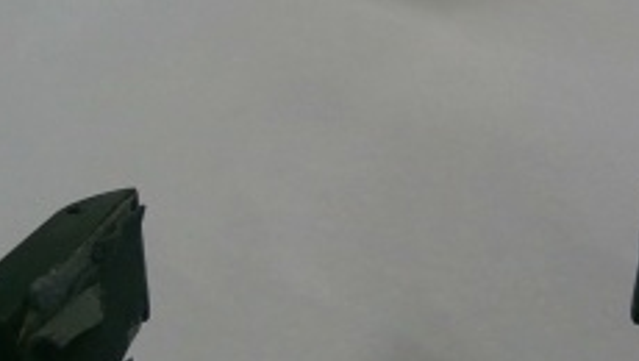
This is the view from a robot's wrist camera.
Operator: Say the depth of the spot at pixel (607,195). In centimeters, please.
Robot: 17.0 cm.
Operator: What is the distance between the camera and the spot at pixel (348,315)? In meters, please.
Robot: 0.157 m.
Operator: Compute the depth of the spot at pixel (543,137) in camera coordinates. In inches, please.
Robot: 7.2 in.
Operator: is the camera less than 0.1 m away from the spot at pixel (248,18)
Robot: No.
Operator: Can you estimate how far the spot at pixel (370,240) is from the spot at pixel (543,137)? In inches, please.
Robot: 2.5 in.
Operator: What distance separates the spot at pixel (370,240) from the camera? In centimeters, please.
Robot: 16.9 cm.
